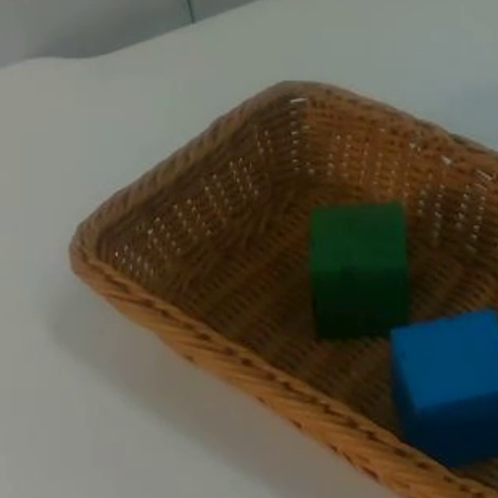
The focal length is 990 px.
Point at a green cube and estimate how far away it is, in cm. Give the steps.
Pixel: (358, 269)
Edges: (355, 206), (362, 337)
Size in the image = sqrt((362 - 355)**2 + (337 - 206)**2) = 131 px
Real size ~ 6.8 cm
Depth = focal length * real size / size in the image = 990 * 6.8 / 131 = 51.4 cm
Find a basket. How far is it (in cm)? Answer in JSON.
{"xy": [239, 361], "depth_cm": 44.5}
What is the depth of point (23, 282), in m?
0.577
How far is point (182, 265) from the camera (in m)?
0.552
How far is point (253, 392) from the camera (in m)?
0.443
